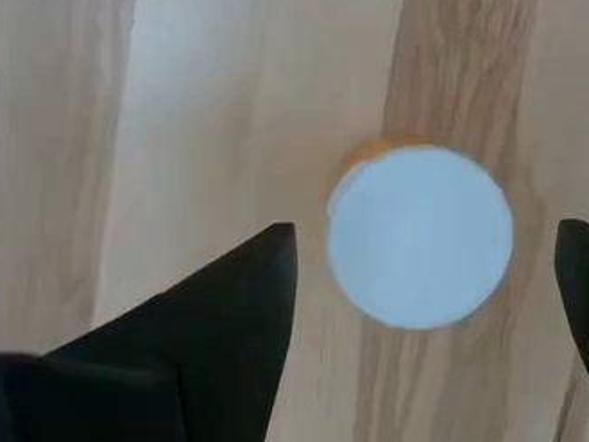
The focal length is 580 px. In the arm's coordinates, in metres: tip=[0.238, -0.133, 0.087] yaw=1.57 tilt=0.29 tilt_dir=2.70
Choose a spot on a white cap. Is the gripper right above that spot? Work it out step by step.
White cap: pixel (418, 204)
Where the gripper would land: (406, 215)
Error right in the image ~ 0.003 m
Error up in the image ~ 0.002 m
Image right, in the arm's axes = (cos(yaw), sin(yaw)) = (cos(1.57), sin(1.57)) = (0.001, 1.000)
Image up, in the arm's axes = (-sin(yaw), cos(yaw)) = (-1.000, 0.001)
Move = error right * image right + error up * image up = 0.003 * (0.001, 1.000) + 0.002 * (-1.000, 0.001) = (-0.002, 0.003) m
Target = tip + move = (0.238, -0.133) + (-0.002, 0.003) = (0.236, -0.130) m
Length of the move = sqrt((-0.002)**2 + 0.003**2) = 0.004 m
Lined up (within 0.02 m)? 0.004 < 0.02, so yes
